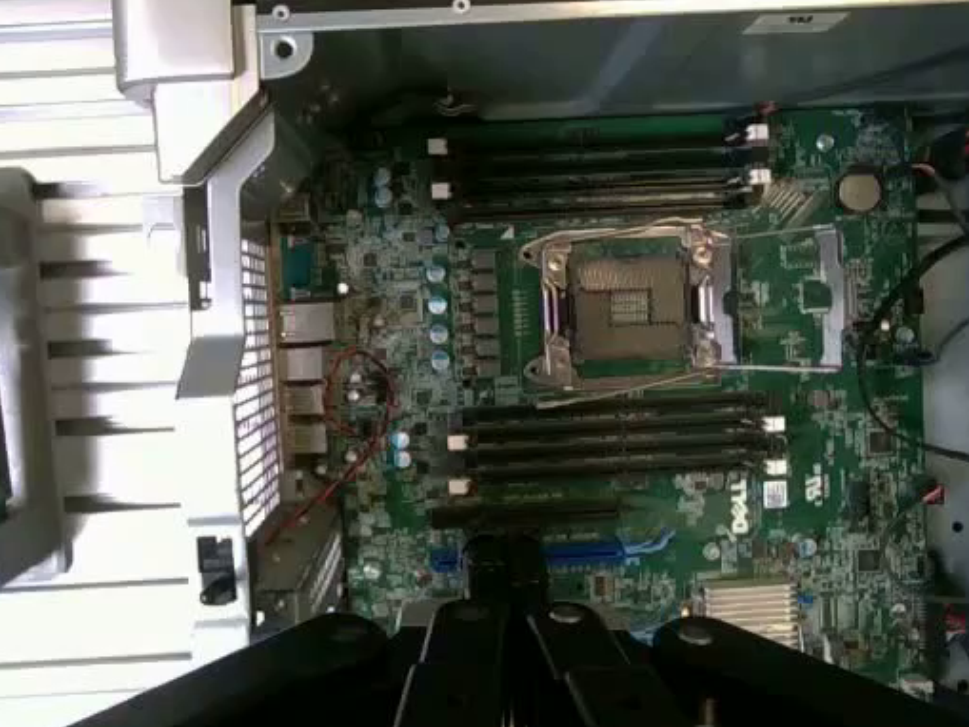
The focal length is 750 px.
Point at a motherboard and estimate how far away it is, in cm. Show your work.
Pixel: (572, 330)
Opposite edges: (591, 119), (607, 610)
Size in the image = sqrt((607 - 591)^2 + (610 - 119)^2) = 491 px
Actual size: about 23.6 cm
Depth = focal length * actual size / size in the image = 750 * 23.6 / 491 = 36.0 cm
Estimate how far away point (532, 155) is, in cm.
35.4
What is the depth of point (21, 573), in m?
0.369
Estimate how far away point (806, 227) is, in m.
0.357
